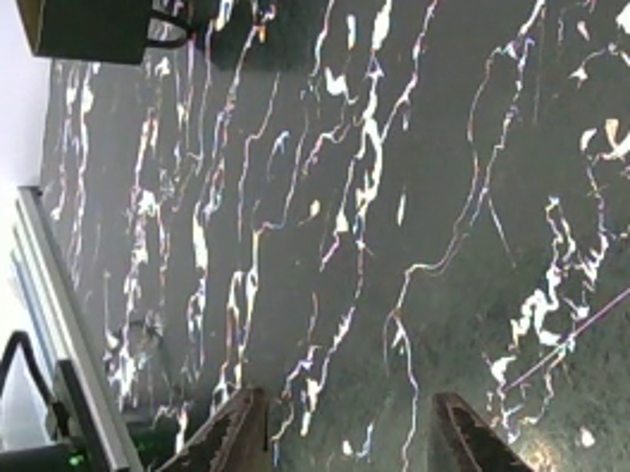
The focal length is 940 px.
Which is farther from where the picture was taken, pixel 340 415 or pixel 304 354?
pixel 304 354

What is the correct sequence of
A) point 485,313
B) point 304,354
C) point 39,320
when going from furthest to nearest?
point 39,320 → point 304,354 → point 485,313

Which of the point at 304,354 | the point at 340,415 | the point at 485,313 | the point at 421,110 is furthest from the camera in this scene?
the point at 304,354

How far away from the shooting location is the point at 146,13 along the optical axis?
0.448 metres

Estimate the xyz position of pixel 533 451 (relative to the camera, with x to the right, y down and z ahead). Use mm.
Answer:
(60, 59, 251)

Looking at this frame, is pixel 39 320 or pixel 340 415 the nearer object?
pixel 340 415

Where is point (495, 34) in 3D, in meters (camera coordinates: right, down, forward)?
(0.050, -0.056, 0.260)

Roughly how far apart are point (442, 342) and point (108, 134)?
0.367 m

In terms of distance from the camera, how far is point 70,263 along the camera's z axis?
2.310 ft

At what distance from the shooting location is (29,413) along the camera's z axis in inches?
32.78

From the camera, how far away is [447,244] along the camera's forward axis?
0.283 metres

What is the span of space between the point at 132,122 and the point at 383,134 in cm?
27.1

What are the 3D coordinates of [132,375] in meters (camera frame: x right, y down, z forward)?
(-0.111, 0.086, 0.573)

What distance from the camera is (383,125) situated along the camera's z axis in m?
0.314

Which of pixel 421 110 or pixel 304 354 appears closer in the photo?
pixel 421 110

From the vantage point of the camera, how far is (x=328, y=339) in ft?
1.152

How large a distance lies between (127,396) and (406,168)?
0.342 metres

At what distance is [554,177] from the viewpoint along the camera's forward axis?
24.1 cm

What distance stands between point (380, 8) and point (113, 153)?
314 mm

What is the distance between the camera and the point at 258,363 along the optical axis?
408 mm

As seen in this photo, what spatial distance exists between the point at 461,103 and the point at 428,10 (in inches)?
1.34

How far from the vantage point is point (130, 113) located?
1.820 feet
